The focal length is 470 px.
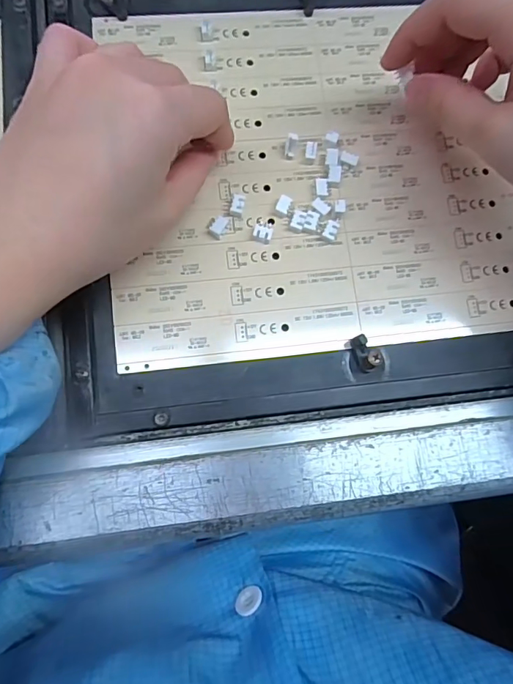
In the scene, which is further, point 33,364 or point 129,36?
point 129,36

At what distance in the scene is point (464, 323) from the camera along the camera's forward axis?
0.260 m

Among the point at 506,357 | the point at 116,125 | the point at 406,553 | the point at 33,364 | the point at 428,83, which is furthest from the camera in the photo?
the point at 406,553

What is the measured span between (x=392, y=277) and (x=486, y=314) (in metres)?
0.057

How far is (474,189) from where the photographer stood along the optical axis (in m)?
0.271

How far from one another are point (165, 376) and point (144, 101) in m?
0.128

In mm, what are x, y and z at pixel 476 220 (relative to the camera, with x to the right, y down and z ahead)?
(127, -70, 269)

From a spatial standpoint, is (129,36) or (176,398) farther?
(129,36)

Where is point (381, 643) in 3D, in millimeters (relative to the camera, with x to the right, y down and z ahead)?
(70, 170, 263)

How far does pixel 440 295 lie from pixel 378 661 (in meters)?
0.204

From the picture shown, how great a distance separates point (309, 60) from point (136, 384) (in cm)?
21.5

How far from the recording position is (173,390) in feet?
0.791

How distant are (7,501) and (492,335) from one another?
263 mm

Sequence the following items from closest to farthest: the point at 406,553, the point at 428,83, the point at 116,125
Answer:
the point at 116,125
the point at 428,83
the point at 406,553

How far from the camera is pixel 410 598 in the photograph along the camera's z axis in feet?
1.372

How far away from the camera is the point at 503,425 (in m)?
0.241

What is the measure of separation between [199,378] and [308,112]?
16.7 centimetres

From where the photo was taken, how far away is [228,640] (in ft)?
0.961

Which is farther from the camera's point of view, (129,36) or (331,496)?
(129,36)

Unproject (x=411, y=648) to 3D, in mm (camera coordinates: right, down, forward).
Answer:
(84, 167, 254)

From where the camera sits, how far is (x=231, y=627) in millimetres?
303

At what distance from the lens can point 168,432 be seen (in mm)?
237

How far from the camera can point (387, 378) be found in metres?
0.251
